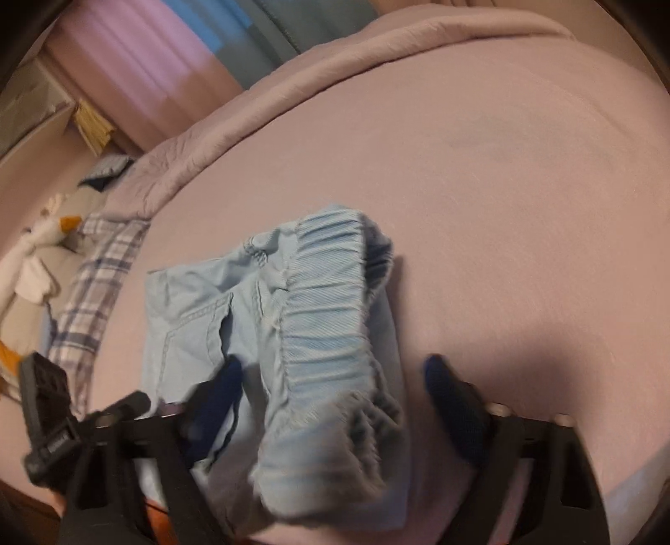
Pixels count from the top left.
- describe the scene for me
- A black gripper is reaching toward a folded light blue garment with a gathered waistband, lying on a pink bed. Pink and blue-grey curtains hang behind the bed. Off to the left there's a plaid cloth and what looks like a white plush toy with orange parts.
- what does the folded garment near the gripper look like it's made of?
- Light blue denim
- How far back from the lens is the pink bed sheet at (x=502, y=188) (centimeters)?
- 13.7 cm
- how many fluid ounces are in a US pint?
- There are 16 US fluid ounces in a US pint.
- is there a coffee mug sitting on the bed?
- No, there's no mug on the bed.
- I'd like to know the distance between the folded pink duvet at (x=293, y=113) and point (x=533, y=237). Give it in centimeters.
- 57.6 cm
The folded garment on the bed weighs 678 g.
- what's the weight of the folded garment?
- 678 g
